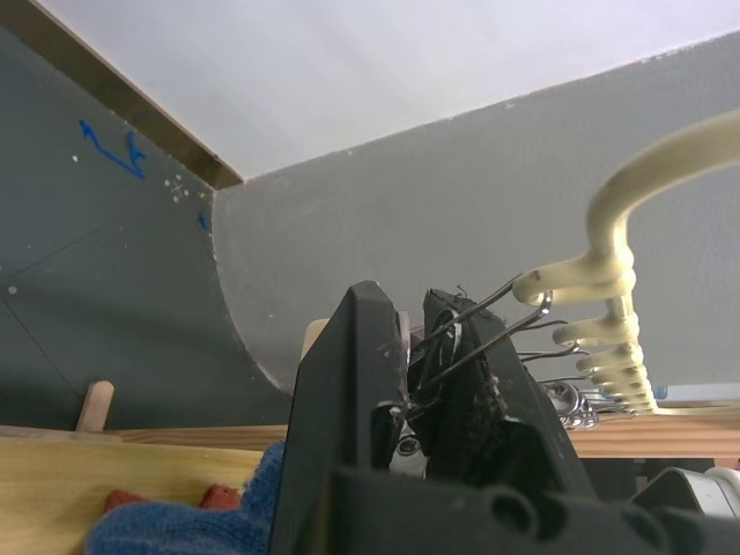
[request] I want to know how far the point at 703,328 is from the camera.
[reply] 22.8in
[request] Depth-wise, which is further back, the point at 328,19 or the point at 505,517?
[reply] the point at 328,19
[request] Distance from camera to the point at 501,504: does it exceed 1in? (Y/N)
[reply] Y
[request] In this image, is the point at 717,259 over 30in away from the camera? (Y/N)
[reply] N
